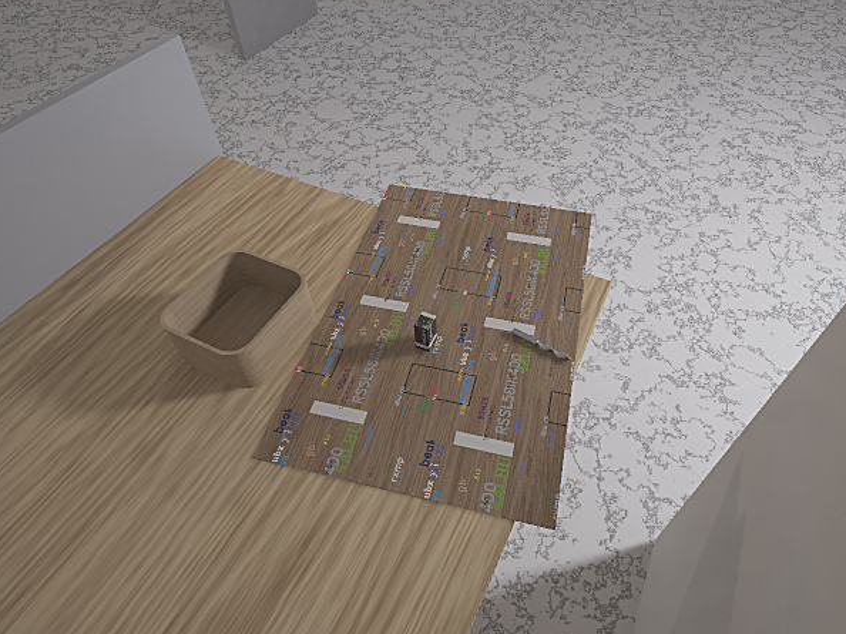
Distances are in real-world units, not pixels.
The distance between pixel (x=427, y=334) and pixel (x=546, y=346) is 17.3 cm.
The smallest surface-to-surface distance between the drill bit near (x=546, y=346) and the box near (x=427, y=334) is 11.0 cm.
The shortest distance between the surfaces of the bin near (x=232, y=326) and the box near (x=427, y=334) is 16.5 cm.
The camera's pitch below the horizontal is 50 deg.
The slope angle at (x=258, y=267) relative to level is 89 deg.
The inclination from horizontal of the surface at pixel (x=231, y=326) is 0 deg.
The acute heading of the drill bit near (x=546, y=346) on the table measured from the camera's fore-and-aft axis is 51 deg.
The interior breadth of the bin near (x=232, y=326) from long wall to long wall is 13.9 cm.
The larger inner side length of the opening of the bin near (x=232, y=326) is 15.8 cm.
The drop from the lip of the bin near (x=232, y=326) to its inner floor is 7.4 cm.
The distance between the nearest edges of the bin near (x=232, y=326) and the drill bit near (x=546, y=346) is 29.8 cm.
